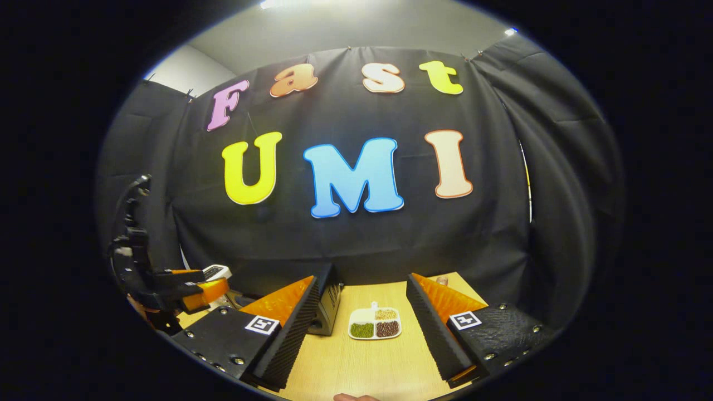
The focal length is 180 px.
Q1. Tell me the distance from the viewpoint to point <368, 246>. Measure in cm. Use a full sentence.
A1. The image puts point <368, 246> at a depth of 62.8 cm.

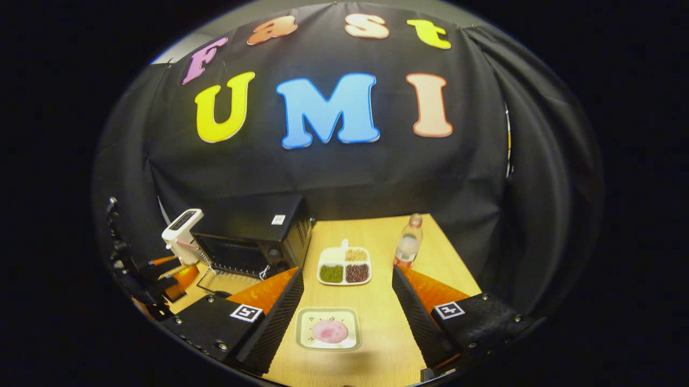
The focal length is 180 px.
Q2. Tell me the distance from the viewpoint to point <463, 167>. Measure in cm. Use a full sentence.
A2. The image puts point <463, 167> at a depth of 55.8 cm.

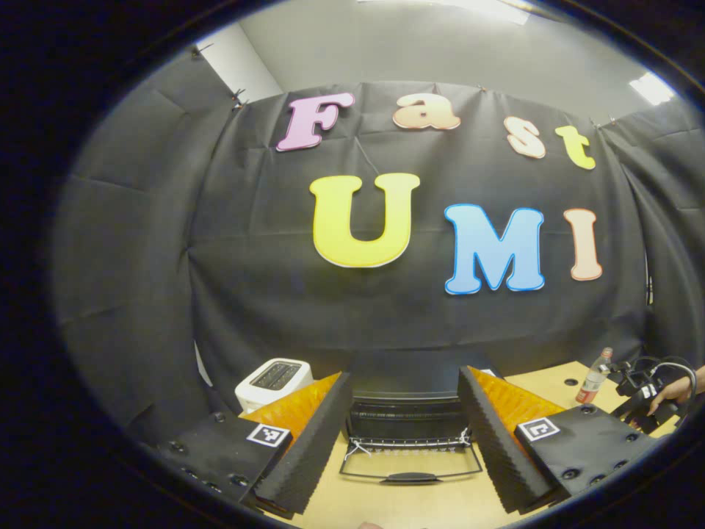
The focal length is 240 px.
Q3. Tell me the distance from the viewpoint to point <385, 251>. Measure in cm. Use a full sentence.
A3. The image puts point <385, 251> at a depth of 69.1 cm.

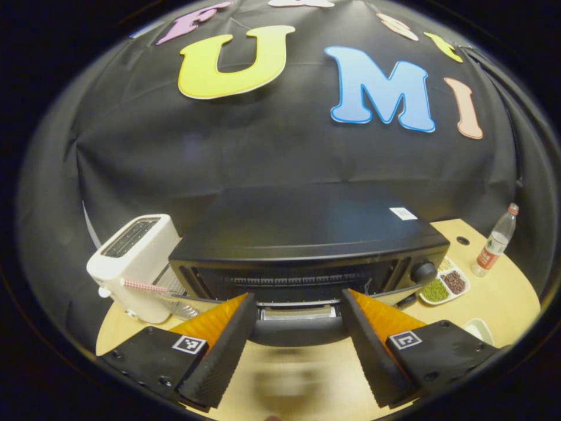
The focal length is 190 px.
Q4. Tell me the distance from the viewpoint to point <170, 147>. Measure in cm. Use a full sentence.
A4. The image puts point <170, 147> at a depth of 42.7 cm.

